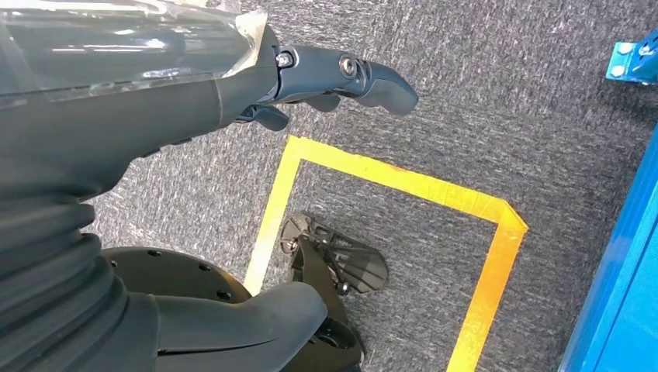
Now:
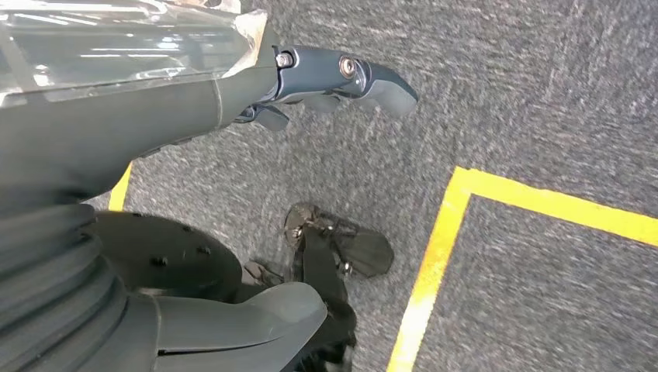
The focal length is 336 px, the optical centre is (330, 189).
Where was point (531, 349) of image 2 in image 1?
out of view
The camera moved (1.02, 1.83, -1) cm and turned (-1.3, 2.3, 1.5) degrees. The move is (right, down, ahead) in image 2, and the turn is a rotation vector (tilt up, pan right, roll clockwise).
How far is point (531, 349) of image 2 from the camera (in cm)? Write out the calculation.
Match in image 1: out of view, so can't triangulate
Depth ~ 34.5 cm
